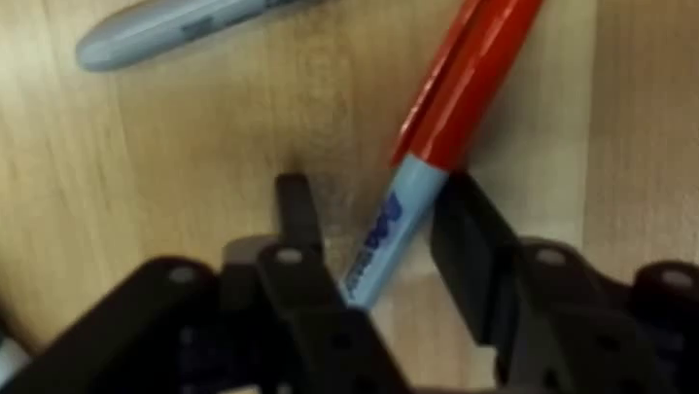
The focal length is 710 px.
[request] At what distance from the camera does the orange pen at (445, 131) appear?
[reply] 155mm
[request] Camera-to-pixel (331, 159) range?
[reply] 164mm
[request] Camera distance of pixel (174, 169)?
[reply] 162mm
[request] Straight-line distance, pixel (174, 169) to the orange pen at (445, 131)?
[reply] 62mm
